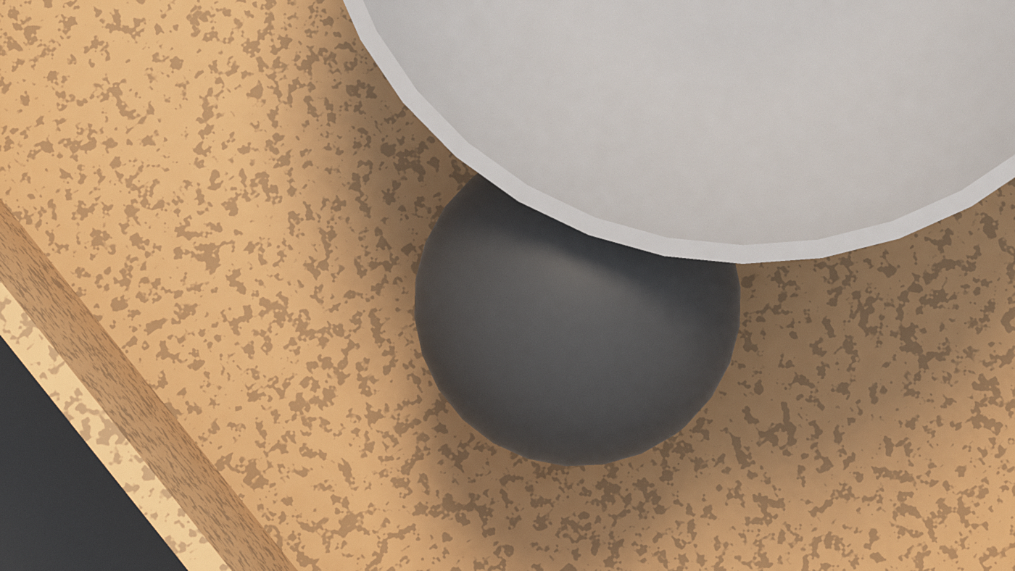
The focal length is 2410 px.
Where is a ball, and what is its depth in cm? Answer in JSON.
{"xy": [567, 331], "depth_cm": 39.2}
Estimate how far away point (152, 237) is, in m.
0.449
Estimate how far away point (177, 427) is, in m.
0.440
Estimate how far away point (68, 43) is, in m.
0.450
